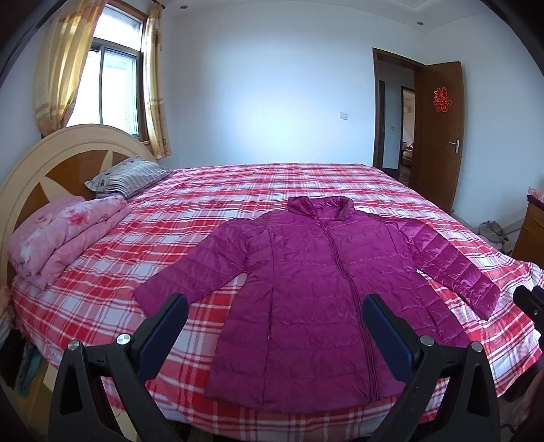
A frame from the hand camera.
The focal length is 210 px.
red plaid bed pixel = column 238, row 190
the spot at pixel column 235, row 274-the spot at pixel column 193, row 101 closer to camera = spot at pixel column 235, row 274
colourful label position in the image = not in frame
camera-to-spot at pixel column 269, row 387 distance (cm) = 20.9
